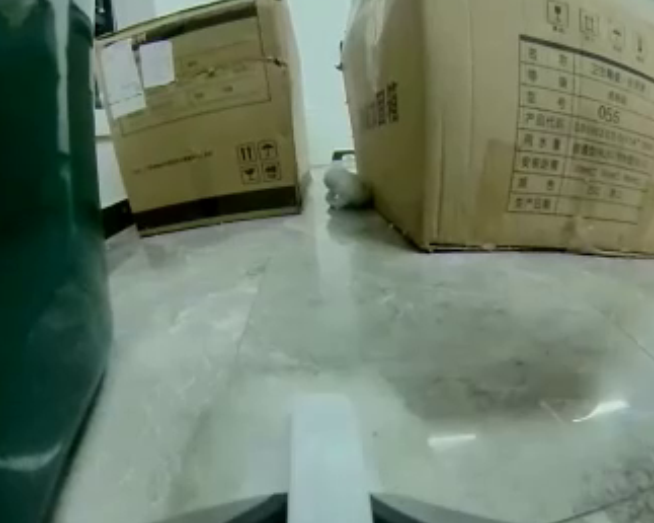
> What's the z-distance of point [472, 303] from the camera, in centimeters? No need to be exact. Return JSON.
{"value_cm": 31}
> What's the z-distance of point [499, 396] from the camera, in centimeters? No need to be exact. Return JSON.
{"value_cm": 19}
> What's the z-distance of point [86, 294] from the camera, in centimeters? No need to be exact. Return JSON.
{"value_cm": 20}
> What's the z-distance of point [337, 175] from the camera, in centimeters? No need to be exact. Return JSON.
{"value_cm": 80}
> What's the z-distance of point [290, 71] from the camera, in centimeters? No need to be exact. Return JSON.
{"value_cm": 67}
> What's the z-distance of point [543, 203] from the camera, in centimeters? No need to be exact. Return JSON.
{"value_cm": 42}
